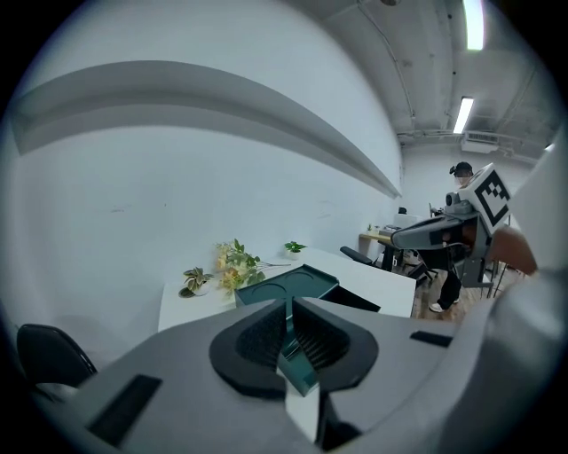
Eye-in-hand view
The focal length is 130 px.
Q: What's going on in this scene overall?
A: A fisheye camera looks out over a gripper with dark, ridged fingers toward a white table against a pale wall. A dark green tray and some leafy plants sit on the table. On the right, a person in a dark cap stands farther back in the room, and a black-and-white square marker is visible on some equipment.
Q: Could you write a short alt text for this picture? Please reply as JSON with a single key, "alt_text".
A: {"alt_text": "Wide-angle view past dark gripper fingers toward a white table with a green tray and plants, with a person in the background"}
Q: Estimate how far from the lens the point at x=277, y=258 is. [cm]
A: 67.8
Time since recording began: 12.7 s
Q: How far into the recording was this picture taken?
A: 12.7 seconds in
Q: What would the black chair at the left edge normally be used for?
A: It is normally used for sitting on.
